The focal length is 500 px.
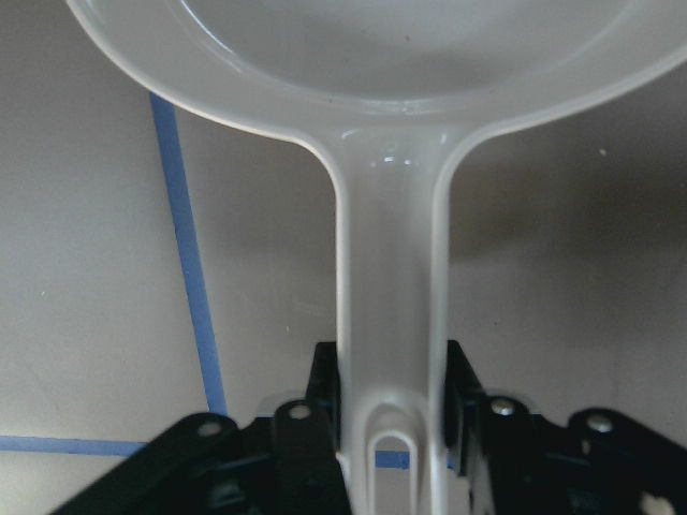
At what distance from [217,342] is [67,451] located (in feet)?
0.393

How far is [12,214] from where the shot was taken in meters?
0.238

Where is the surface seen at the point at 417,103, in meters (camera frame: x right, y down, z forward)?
(0.024, -0.056, 0.186)

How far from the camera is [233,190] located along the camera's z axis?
0.720ft

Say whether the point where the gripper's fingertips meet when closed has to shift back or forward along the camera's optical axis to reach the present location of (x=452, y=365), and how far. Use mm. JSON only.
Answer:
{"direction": "back", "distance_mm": 21}

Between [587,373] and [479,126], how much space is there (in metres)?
0.137

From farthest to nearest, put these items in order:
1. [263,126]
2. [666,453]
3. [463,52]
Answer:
[463,52], [263,126], [666,453]

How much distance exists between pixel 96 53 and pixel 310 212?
0.112 m

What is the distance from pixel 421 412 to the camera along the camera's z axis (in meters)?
0.154

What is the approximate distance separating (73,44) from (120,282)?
0.350 feet

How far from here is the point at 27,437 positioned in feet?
0.917

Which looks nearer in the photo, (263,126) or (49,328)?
(263,126)

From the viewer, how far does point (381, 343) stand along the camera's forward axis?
0.155 m

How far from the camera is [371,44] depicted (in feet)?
0.596

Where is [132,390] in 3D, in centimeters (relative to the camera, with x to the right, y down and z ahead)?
(-11.4, 7.0, 25.9)

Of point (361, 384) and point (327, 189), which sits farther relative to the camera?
point (327, 189)

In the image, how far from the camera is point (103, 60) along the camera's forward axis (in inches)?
8.28

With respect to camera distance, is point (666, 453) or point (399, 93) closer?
point (666, 453)

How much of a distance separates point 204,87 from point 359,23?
0.060 m

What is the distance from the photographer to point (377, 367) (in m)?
0.155

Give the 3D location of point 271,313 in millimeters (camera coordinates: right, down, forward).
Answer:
(-38, 27, 235)

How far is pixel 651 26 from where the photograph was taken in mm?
154

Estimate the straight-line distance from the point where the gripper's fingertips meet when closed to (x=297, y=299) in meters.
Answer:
0.083

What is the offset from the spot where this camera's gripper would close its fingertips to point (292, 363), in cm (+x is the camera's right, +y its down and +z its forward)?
(-4.0, 1.3, 8.2)

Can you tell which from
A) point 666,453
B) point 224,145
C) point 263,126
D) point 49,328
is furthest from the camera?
point 49,328

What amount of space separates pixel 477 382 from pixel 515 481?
0.050 m

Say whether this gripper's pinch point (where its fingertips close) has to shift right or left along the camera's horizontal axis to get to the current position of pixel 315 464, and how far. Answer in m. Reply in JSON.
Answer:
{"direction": "left", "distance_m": 0.018}
